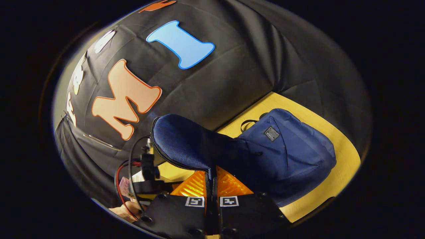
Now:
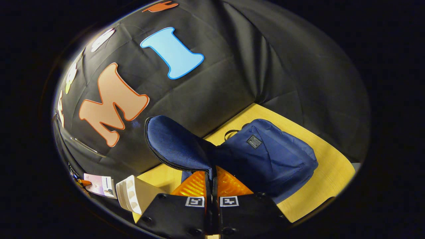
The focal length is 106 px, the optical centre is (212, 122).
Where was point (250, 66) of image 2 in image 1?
[265, 53]
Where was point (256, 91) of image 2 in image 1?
[273, 79]
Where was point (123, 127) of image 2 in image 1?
[137, 120]
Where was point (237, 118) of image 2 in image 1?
[255, 107]
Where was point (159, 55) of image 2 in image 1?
[167, 47]
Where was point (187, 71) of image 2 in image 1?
[198, 60]
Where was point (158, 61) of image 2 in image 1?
[167, 53]
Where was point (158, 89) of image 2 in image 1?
[170, 80]
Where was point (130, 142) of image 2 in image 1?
[145, 134]
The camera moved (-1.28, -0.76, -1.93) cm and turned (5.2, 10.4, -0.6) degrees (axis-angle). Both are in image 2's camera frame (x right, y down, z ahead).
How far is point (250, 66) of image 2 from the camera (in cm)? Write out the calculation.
Match in image 1: (265, 53)
Lens distortion: too large to triangulate
Depth: about 39.9 cm
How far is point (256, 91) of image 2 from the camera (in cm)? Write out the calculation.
Match in image 1: (273, 79)
Lens distortion: too large to triangulate
Depth: about 47.7 cm
